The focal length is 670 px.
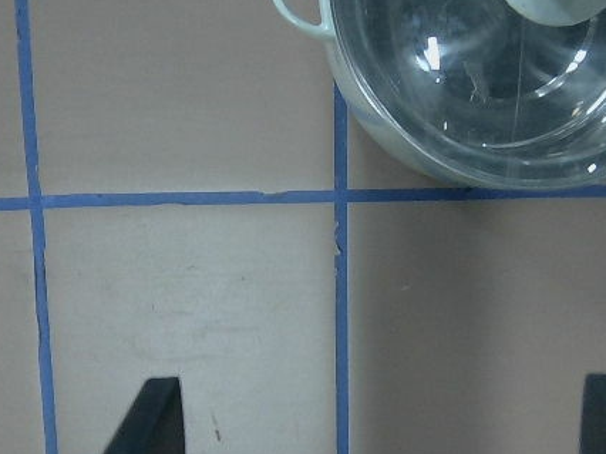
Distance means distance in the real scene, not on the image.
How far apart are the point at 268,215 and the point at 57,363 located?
208 mm

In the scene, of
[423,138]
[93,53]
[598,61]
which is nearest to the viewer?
[423,138]

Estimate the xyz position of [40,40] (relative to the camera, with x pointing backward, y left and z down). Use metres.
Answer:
(-0.514, 0.198, -0.141)

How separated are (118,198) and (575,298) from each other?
36.7cm

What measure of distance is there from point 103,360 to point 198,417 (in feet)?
0.292

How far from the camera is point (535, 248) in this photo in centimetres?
51.4

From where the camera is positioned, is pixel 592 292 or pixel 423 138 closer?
pixel 423 138

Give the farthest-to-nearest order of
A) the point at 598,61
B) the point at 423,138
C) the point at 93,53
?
the point at 93,53, the point at 598,61, the point at 423,138

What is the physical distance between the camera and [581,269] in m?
0.514

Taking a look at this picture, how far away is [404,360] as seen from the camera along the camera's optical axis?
52.9 cm

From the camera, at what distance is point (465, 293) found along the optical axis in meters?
0.521

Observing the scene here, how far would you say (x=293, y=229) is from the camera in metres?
0.522

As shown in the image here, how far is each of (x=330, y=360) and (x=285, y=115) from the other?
0.196 metres

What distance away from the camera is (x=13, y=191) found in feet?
1.733

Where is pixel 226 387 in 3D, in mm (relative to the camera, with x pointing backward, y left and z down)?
(-539, 61, 129)

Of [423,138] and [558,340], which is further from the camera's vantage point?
[558,340]

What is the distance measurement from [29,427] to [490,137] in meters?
0.427

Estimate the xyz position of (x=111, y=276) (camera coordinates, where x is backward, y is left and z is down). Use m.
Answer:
(-0.533, 0.151, 0.039)

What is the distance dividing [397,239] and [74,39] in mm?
290

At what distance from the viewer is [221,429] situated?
543 millimetres

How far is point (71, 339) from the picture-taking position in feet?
1.771

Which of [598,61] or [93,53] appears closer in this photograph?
[598,61]

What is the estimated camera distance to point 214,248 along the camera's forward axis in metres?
0.526
